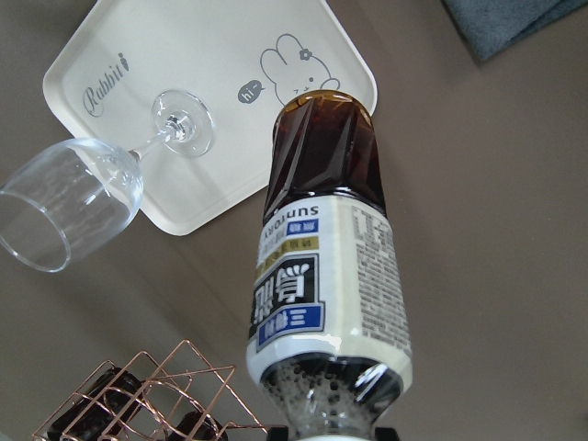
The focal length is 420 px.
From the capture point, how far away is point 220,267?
0.531 metres

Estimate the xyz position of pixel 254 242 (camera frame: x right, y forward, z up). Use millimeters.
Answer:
(-47, 489, -26)

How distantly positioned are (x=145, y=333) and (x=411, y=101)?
0.535 meters

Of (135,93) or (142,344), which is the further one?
(142,344)

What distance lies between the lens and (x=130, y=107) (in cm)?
43.8

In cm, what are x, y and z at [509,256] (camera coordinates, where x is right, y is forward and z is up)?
(20.1, 39.9, -3.5)

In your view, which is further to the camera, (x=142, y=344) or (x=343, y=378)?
(x=142, y=344)

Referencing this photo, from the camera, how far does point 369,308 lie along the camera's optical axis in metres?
0.153

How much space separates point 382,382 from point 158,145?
14.98 inches

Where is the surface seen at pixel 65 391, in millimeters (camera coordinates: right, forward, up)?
(-480, 887, -362)

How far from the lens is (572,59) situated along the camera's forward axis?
11.77 inches

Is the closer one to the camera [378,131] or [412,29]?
[412,29]

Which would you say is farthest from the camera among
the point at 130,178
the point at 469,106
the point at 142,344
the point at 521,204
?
the point at 142,344

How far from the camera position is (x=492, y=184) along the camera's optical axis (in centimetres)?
36.5

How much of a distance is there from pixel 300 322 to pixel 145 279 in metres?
0.492

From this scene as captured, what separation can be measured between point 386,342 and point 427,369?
16.27 inches

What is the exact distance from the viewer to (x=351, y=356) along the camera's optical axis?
0.462 ft

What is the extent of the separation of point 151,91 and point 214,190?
0.387 feet

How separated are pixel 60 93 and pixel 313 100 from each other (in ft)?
1.129

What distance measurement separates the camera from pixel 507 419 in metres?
0.520

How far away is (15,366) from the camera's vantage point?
895 millimetres

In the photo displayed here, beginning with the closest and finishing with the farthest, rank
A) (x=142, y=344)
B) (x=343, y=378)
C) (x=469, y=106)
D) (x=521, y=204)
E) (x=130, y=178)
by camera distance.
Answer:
1. (x=343, y=378)
2. (x=130, y=178)
3. (x=469, y=106)
4. (x=521, y=204)
5. (x=142, y=344)

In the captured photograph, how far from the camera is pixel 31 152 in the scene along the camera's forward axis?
0.523m
